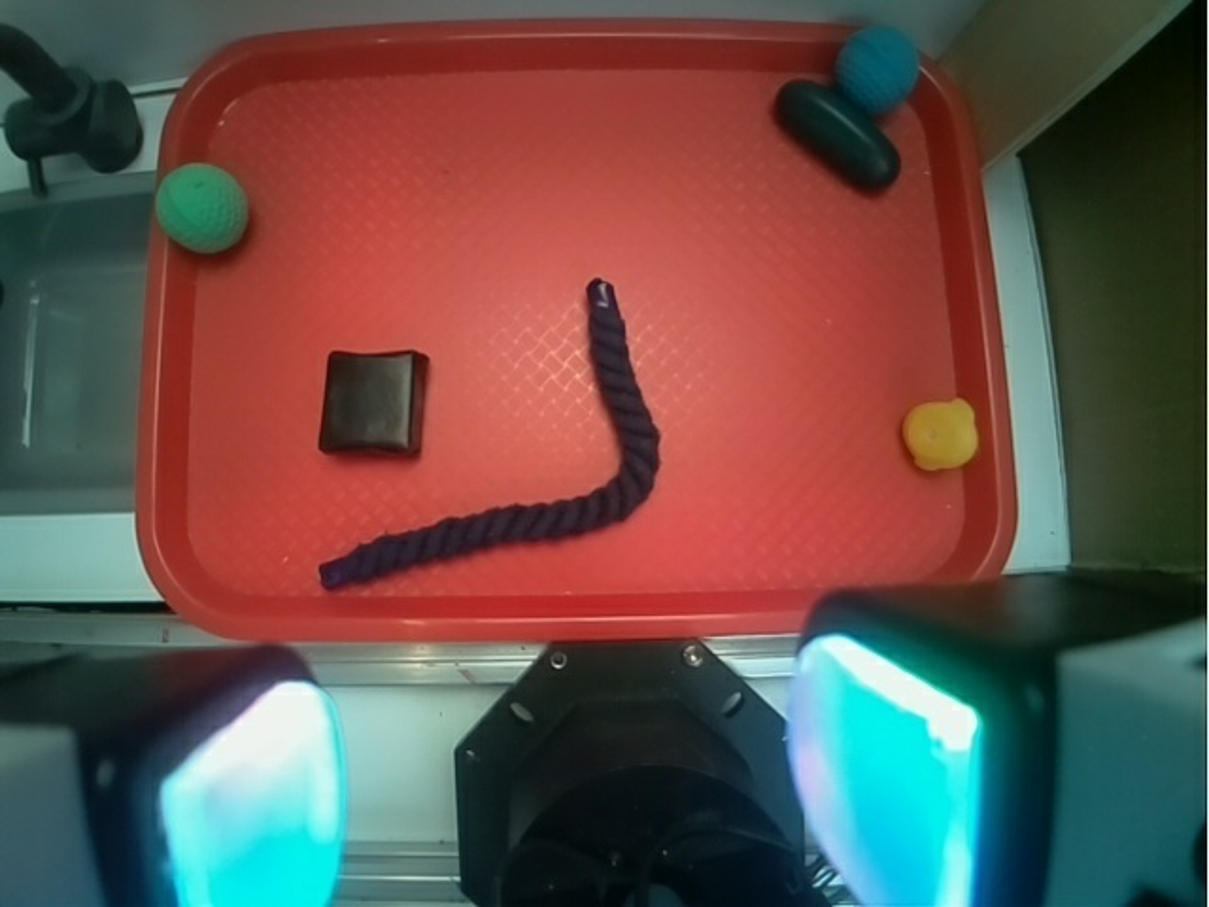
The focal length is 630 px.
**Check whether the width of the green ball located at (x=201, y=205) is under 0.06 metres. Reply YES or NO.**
YES

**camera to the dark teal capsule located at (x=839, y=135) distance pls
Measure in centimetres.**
30 centimetres

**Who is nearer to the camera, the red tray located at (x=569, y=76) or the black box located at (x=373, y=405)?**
the black box

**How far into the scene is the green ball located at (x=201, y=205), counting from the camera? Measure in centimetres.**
27 centimetres

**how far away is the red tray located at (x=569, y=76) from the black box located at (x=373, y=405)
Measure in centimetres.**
20 centimetres

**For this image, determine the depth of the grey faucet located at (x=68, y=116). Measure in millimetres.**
272 millimetres

